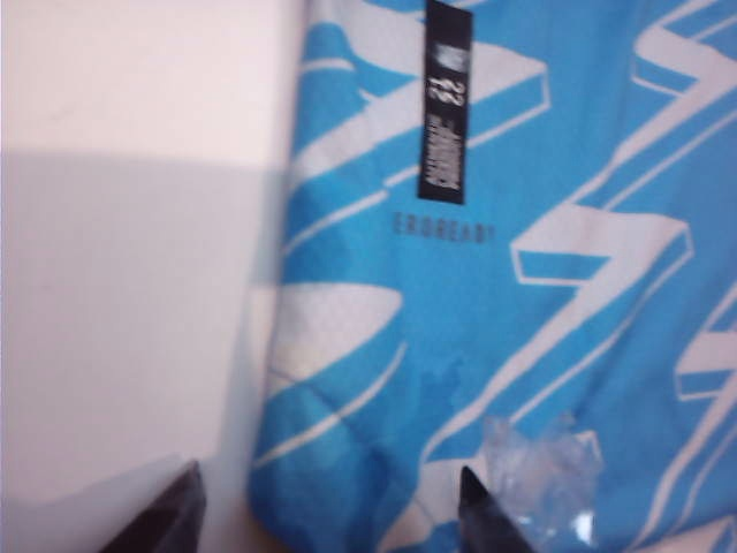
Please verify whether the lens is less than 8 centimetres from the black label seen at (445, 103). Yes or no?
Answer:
no
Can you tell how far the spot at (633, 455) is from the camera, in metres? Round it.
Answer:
approximately 0.17 metres
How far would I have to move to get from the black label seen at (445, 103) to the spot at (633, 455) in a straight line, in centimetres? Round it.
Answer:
approximately 13 centimetres
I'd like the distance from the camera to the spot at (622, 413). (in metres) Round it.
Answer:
approximately 0.17 metres
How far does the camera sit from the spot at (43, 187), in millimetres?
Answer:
approximately 92 millimetres
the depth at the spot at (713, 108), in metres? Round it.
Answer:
approximately 0.21 metres
